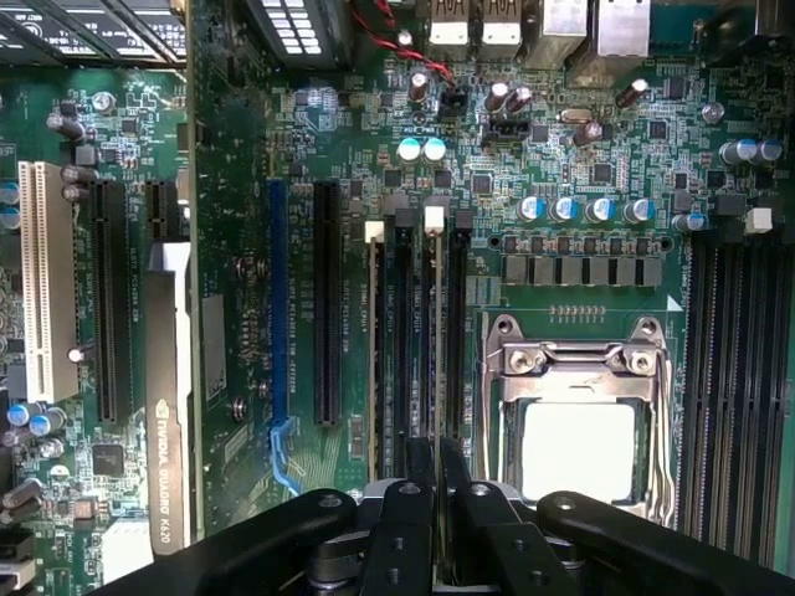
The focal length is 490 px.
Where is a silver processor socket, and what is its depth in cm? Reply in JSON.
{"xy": [578, 373], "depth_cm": 18.4}
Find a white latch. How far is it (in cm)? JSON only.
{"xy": [434, 220], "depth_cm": 16.7}
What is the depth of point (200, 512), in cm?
12.0
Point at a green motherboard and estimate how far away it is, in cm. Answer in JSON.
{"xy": [584, 162], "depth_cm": 18.4}
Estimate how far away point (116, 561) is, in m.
0.183
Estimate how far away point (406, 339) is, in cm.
18.5
